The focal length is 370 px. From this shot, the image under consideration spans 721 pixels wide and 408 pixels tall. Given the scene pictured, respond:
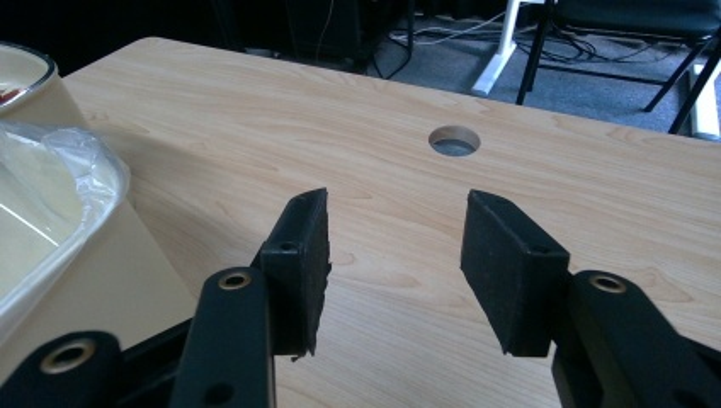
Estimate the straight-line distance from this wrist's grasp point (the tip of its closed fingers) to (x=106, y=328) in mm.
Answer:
116

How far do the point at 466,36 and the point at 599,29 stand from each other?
0.992m

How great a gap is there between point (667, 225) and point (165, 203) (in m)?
0.413

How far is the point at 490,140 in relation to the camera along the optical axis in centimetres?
36.1

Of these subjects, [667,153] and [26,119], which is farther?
[667,153]

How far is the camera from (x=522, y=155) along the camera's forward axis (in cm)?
34.3

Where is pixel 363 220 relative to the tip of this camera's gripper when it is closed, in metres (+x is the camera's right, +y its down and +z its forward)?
(-0.006, 0.007, 0.191)

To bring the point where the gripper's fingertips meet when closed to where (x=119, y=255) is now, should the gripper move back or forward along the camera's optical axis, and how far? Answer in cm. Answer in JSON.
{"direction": "forward", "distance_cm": 2.4}

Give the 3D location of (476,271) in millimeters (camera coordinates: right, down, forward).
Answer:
(31, 18, 96)

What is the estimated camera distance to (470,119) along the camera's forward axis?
15.18 inches

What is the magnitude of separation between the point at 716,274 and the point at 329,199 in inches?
11.08

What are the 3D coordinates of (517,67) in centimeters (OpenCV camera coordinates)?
(69.8, -60.4, 162.7)

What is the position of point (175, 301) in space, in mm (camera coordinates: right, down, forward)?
(-91, 49, 183)

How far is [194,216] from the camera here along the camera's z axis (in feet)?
1.049

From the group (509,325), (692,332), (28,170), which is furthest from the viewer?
(692,332)

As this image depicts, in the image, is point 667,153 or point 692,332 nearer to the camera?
point 692,332

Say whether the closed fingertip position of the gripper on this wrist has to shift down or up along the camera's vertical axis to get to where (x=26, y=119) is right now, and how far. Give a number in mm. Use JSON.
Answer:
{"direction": "up", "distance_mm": 58}

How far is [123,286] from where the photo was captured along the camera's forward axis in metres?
0.142

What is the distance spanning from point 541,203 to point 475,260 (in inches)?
9.31

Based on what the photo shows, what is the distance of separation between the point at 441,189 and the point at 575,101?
4.553 ft

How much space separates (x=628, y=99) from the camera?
1398 mm

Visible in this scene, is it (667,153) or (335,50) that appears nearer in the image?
(667,153)

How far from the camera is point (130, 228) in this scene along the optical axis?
139 millimetres

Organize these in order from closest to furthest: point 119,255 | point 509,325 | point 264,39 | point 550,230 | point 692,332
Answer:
point 509,325 < point 119,255 < point 692,332 < point 550,230 < point 264,39

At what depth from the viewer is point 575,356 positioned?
0.226ft

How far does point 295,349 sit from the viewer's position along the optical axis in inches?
2.95

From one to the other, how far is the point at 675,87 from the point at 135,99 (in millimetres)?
1815
